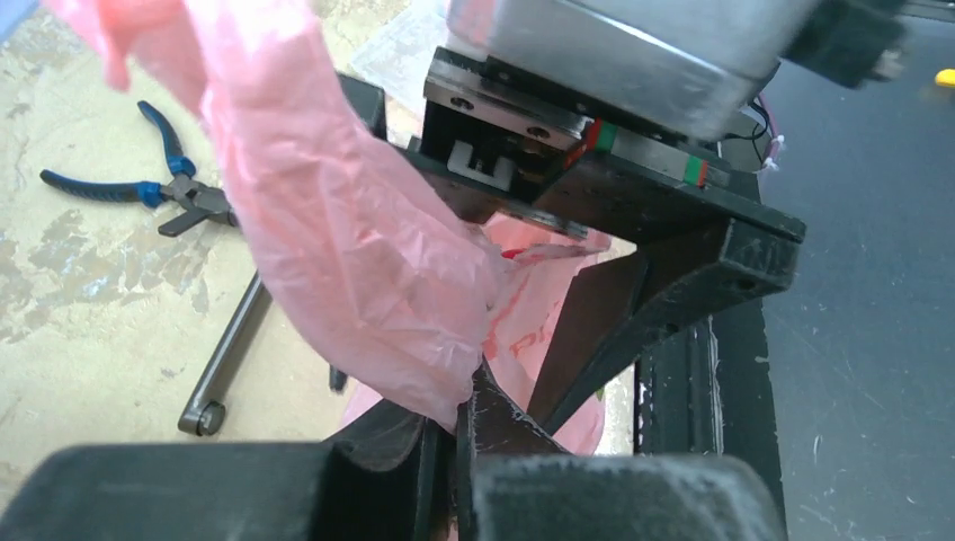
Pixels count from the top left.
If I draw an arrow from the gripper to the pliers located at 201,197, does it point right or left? Left
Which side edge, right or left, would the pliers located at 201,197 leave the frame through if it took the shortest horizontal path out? Left
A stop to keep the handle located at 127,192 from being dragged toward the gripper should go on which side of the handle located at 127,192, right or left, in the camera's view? Right
